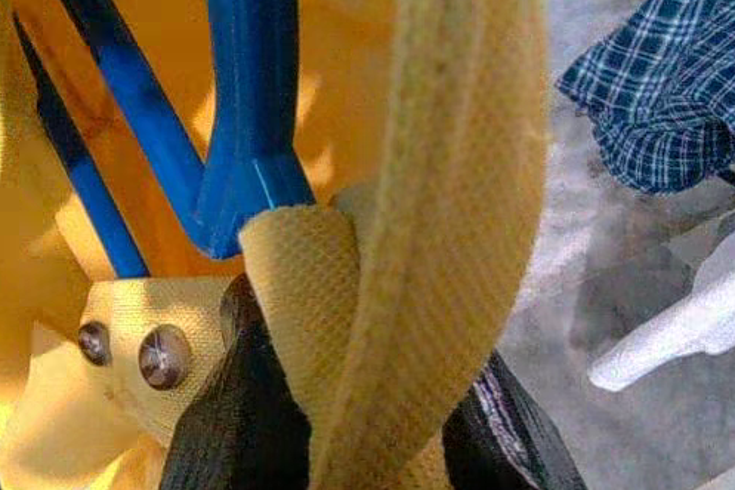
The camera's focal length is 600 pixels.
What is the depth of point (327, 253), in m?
0.064
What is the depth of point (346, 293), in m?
0.065
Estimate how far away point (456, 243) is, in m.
0.066
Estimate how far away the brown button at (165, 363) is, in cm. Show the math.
Real size ≈ 1.0 cm
Edge pixels: (165, 324), (165, 388)
Size in the image = 388 - 324 = 64 px
Distance from the camera = focal length · real size / size in the image = 600 · 1.0 / 64 = 9.4 cm
